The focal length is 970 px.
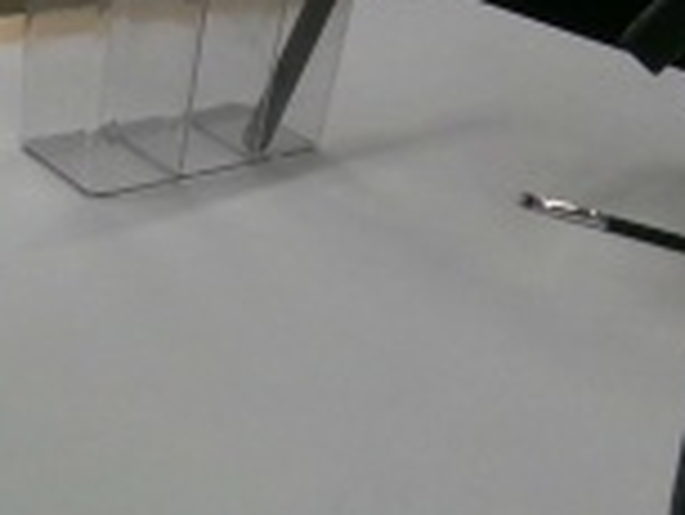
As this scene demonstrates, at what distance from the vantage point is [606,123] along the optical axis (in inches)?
21.73

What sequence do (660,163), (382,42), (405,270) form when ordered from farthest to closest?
(382,42), (660,163), (405,270)

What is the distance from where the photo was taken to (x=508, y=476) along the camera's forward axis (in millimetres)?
274

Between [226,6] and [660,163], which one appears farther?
[660,163]

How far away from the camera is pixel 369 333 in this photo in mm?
322

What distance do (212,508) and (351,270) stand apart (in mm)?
137

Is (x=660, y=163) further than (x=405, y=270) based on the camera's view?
Yes

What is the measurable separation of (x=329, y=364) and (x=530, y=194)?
173 millimetres

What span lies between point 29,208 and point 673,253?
0.256 metres

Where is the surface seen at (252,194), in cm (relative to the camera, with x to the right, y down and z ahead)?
(-3.7, -2.5, 39.5)

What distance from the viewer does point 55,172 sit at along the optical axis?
37.4 centimetres

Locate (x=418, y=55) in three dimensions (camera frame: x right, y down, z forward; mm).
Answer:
(40, -116, 600)

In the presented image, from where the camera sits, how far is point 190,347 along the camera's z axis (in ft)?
0.957

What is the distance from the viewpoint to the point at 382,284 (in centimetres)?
35.3

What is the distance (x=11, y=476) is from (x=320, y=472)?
3.19 inches

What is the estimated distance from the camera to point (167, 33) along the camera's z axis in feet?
1.150

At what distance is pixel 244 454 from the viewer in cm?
25.5

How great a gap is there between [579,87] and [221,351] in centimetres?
36.9

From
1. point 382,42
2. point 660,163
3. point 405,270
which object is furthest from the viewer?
point 382,42

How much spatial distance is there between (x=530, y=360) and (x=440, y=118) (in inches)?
8.23

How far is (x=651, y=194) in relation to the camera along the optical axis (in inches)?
18.75

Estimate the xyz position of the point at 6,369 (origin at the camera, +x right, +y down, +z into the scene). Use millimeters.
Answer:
(-95, 31, 262)
